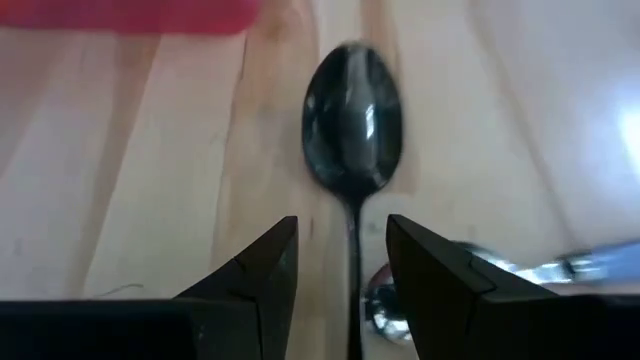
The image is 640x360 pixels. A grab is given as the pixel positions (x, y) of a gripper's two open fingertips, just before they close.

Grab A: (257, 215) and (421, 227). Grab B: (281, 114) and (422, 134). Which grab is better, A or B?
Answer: B

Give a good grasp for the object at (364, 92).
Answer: [[276, 129], [421, 127]]

